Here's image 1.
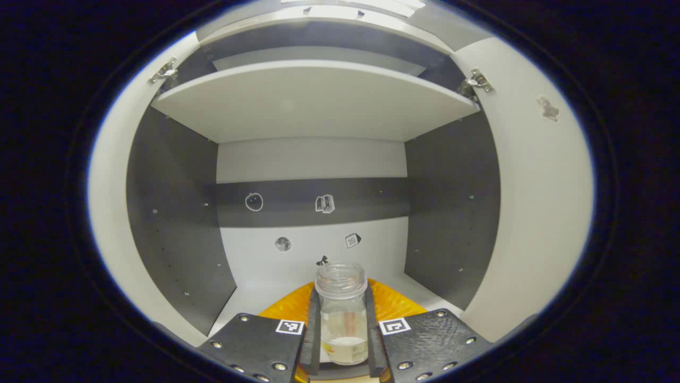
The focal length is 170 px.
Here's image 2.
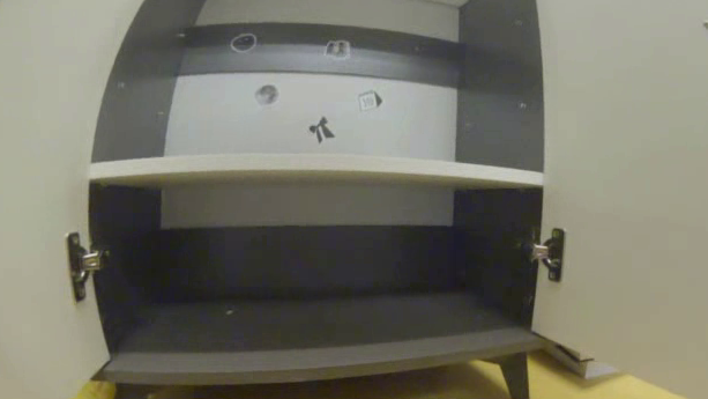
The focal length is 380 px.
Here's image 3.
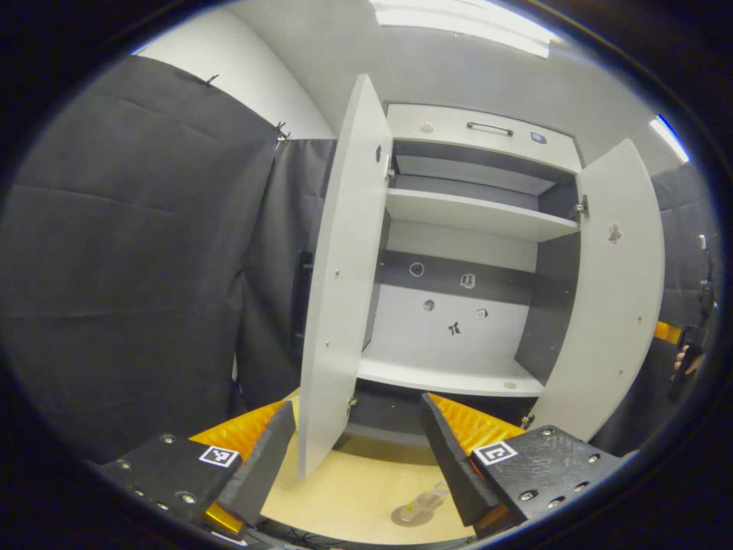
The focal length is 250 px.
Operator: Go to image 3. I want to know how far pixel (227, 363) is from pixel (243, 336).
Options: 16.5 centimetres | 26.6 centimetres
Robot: 16.5 centimetres
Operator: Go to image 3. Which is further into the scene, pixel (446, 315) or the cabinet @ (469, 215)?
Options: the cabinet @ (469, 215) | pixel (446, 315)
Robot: pixel (446, 315)
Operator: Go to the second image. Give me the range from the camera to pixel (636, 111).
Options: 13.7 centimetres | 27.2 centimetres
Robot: 27.2 centimetres
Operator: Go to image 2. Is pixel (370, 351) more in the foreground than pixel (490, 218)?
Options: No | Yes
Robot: Yes
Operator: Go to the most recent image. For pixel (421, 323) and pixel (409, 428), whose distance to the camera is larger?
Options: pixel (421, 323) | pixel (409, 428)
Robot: pixel (421, 323)
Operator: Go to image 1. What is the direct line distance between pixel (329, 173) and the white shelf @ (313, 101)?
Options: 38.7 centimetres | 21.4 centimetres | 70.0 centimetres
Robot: 21.4 centimetres
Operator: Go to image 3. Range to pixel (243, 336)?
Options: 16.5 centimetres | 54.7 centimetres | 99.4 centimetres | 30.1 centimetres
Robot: 99.4 centimetres
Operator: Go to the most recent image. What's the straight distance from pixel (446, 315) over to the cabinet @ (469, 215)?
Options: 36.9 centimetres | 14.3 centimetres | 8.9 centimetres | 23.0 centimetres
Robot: 36.9 centimetres
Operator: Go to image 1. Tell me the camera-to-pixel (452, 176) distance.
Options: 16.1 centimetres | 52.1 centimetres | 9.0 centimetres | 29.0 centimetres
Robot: 29.0 centimetres
